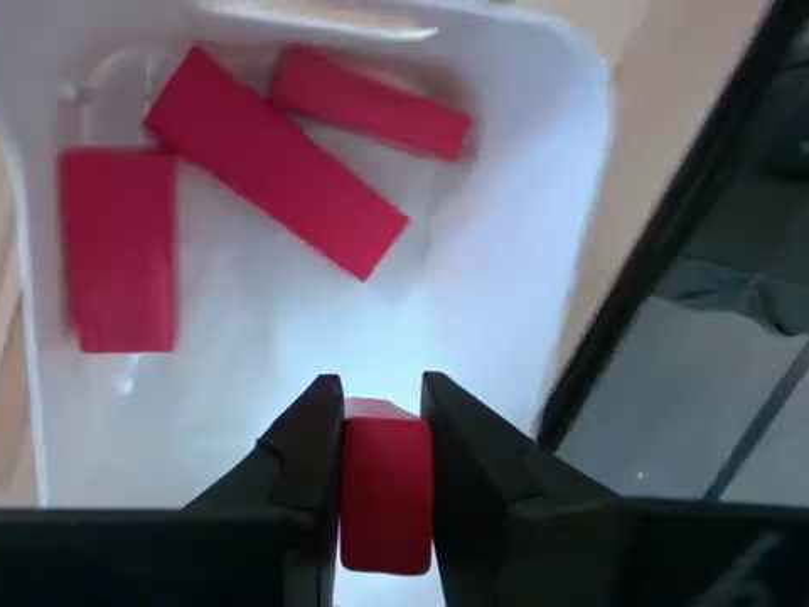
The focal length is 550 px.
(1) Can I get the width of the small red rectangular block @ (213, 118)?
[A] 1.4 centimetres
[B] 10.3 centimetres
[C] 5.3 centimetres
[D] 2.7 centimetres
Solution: D
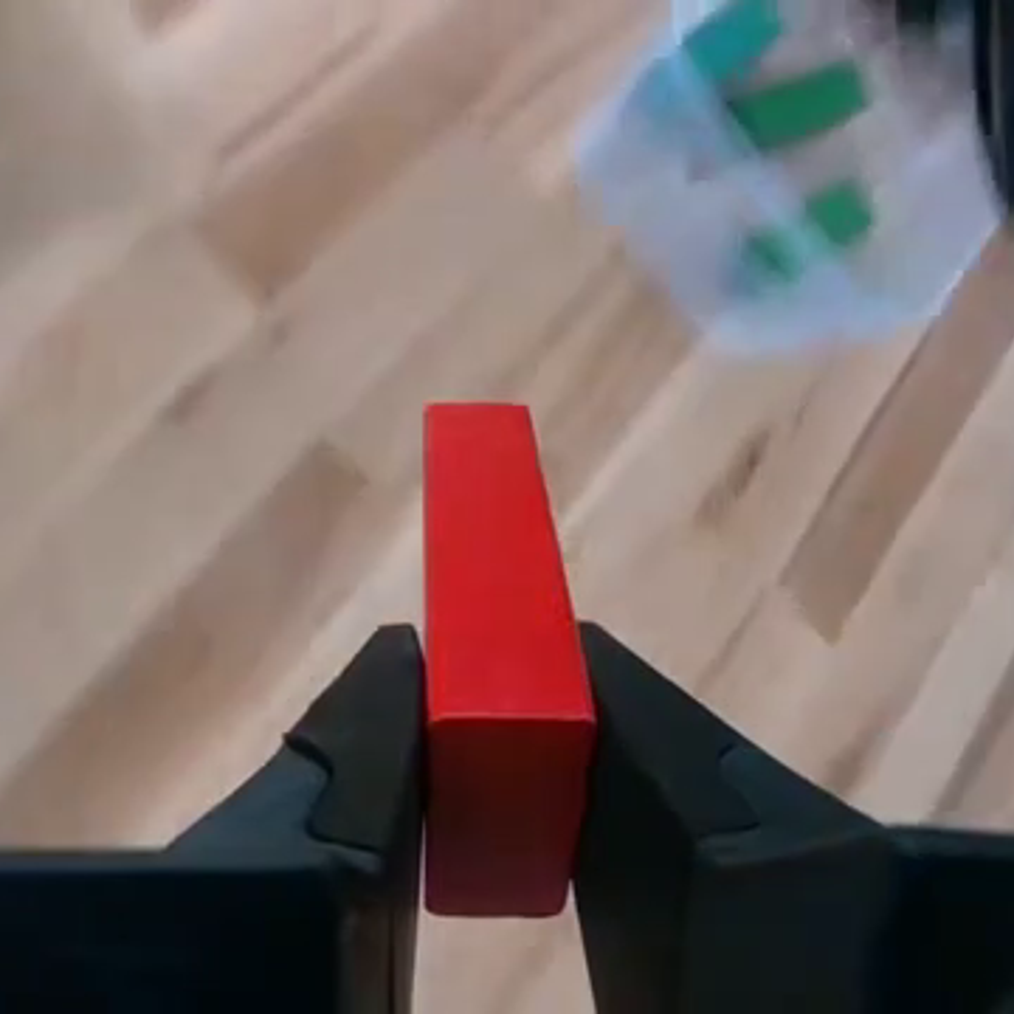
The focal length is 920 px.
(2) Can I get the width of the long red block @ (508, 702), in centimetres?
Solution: 1.5 centimetres
